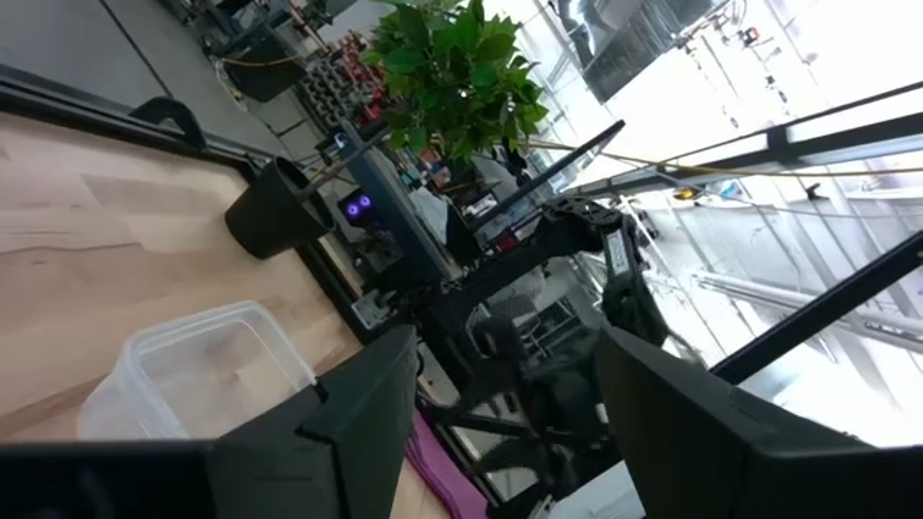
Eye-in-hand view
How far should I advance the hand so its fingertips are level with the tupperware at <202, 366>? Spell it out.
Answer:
Twenty-one centimetres.
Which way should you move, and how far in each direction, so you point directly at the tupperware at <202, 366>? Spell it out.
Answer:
Twenty-one centimetres left and fourteen centimetres down.
